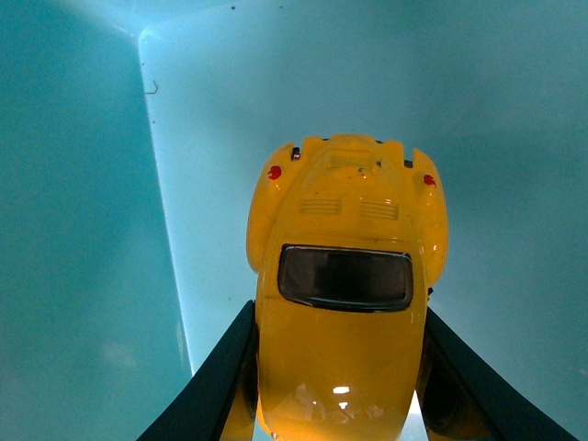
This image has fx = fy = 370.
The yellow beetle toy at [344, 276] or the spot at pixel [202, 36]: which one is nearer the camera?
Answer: It's the yellow beetle toy at [344, 276].
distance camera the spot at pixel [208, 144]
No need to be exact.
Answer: 18 cm or so.
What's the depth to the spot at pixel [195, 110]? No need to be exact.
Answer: Close to 18 cm.
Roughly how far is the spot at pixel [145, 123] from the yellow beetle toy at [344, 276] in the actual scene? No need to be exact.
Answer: Somewhere around 15 cm.
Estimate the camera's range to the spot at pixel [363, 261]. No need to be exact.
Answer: The spot at pixel [363, 261] sits about 7 cm away.
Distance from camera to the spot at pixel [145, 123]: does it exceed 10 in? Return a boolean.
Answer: False
